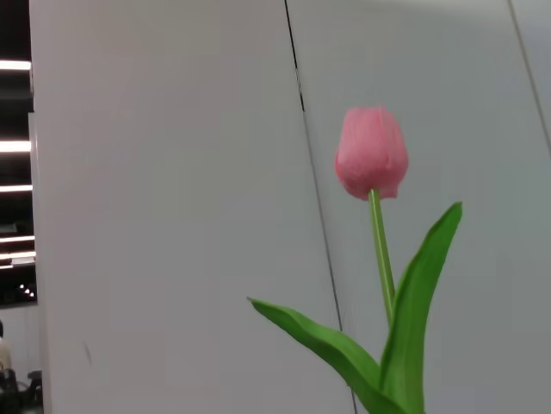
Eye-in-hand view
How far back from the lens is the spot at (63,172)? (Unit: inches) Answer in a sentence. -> As far as I can tell, the spot at (63,172) is 25.7 inches from the camera.
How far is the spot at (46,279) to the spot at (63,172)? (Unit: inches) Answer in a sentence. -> Going straight from the spot at (46,279) to the spot at (63,172) covers 5.1 inches.
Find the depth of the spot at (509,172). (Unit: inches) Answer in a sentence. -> In camera coordinates, the spot at (509,172) has a depth of 28.1 inches.
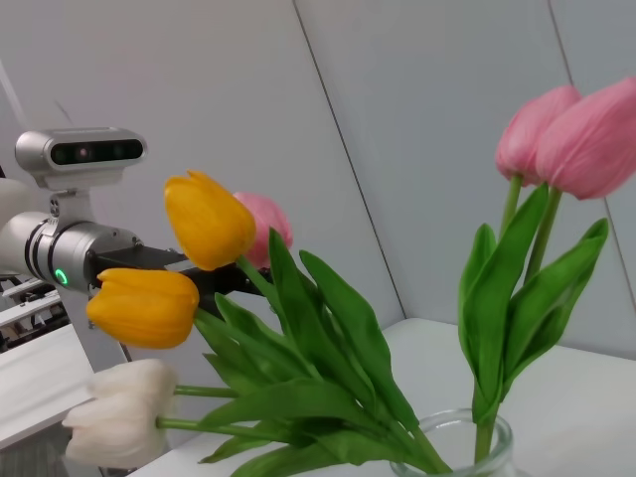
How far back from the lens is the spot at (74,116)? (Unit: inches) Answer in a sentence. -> As far as I can tell, the spot at (74,116) is 28.4 inches from the camera.
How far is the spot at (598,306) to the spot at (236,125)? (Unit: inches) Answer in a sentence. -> Going straight from the spot at (598,306) to the spot at (236,125) covers 18.1 inches.
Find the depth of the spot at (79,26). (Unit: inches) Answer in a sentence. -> In camera coordinates, the spot at (79,26) has a depth of 28.0 inches.
